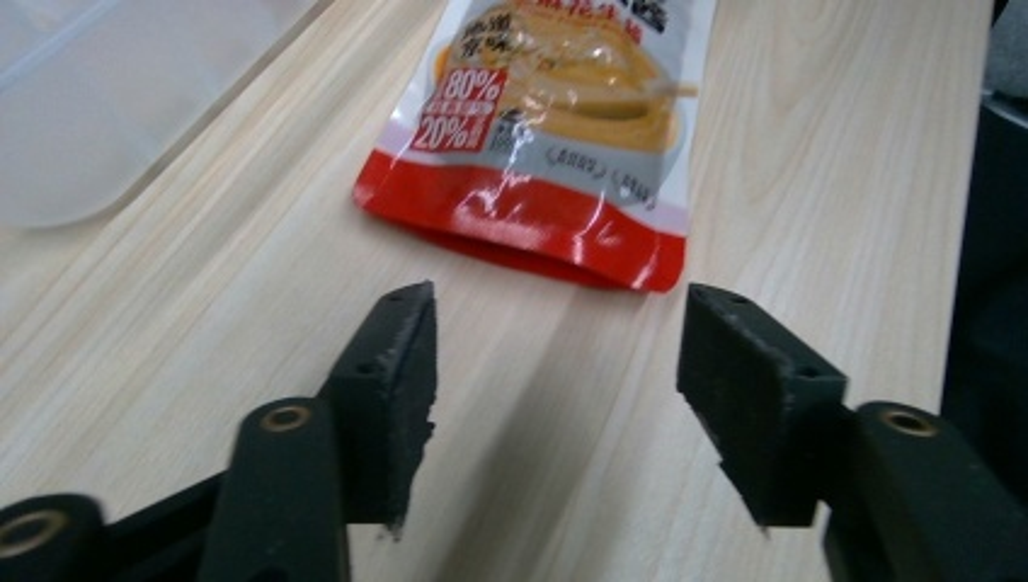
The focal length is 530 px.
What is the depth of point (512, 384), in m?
0.135
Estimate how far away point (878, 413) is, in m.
0.066
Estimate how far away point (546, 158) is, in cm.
13.8
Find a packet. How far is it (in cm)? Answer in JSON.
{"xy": [527, 163], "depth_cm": 13.7}
